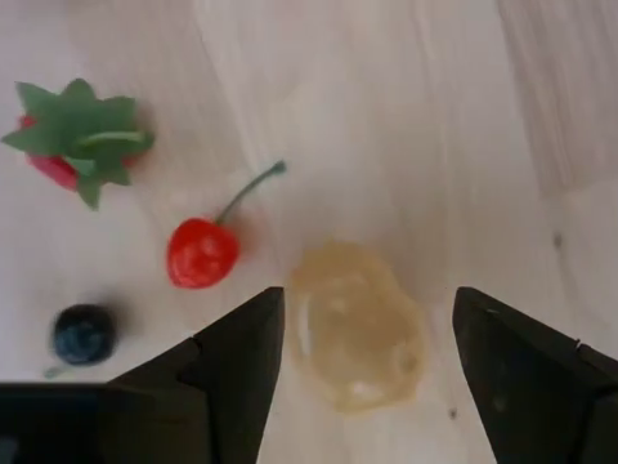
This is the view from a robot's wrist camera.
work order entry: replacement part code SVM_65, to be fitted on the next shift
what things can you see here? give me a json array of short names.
["red fruit with green leaves", "red cherry with a stem", "dark round berry", "translucent yellowish lump", "black gripper fingers", "light wooden surface"]
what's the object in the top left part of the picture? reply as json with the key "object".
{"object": "strawberry with a green leafy top"}
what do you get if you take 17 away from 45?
45 minus 17 is 28.
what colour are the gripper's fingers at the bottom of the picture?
the gripper's fingers are black.
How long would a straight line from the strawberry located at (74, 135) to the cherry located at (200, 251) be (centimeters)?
Around 5.4 cm
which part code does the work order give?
SVM_65
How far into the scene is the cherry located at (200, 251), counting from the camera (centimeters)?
Around 13.9 cm
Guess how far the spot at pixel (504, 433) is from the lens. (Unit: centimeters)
Around 7.8 cm
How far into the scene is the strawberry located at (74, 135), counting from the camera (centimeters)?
Around 13.5 cm
